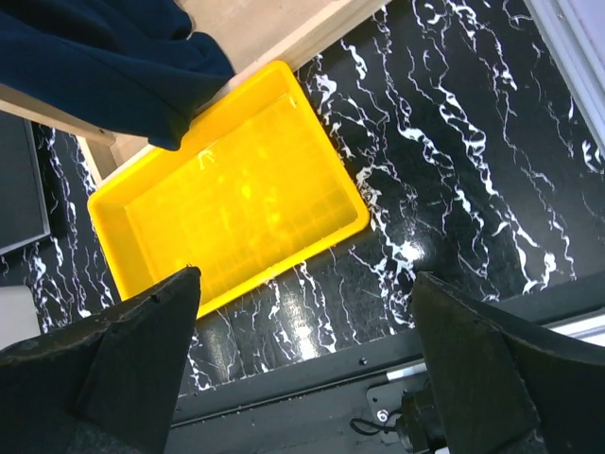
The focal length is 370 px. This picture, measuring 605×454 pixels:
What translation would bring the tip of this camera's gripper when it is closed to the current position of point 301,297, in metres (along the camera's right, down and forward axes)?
(-0.005, 0.073, 0.365)

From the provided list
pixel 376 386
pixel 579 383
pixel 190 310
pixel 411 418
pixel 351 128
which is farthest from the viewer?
pixel 351 128

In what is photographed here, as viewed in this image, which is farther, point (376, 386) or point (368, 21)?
point (368, 21)

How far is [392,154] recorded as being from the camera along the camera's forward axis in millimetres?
485

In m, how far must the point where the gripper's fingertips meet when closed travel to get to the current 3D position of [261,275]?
0.32

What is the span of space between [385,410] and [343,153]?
33.8 centimetres

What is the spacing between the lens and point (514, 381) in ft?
0.24

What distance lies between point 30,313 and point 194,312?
70.2 cm

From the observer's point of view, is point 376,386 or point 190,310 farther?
point 376,386

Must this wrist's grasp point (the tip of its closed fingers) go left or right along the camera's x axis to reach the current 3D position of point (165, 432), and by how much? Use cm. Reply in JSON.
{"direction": "left", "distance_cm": 4.3}

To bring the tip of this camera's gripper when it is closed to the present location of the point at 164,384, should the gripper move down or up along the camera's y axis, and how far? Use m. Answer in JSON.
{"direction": "down", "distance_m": 0.029}

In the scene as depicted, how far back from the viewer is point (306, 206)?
0.52 m

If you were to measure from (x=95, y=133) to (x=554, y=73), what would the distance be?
649mm

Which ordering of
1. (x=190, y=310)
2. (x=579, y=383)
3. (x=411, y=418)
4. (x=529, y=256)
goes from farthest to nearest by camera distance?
(x=529, y=256), (x=411, y=418), (x=190, y=310), (x=579, y=383)

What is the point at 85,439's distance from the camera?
0.246 feet

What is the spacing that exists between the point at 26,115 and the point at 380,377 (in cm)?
57.7

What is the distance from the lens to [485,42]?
45.6 centimetres

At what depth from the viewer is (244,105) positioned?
0.52 meters

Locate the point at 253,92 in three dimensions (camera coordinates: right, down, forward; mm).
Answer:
(-71, -189, 502)

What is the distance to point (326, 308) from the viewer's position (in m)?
0.50

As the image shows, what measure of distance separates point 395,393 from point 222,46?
1.826 feet

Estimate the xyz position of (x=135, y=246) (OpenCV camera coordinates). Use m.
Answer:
(-0.274, 0.025, 0.591)

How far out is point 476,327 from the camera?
0.09 m

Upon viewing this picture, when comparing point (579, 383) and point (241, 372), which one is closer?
point (579, 383)

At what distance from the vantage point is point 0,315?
621mm

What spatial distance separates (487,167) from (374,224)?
15.2cm

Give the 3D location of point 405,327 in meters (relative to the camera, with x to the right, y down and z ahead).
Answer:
(0.125, 0.122, 0.468)
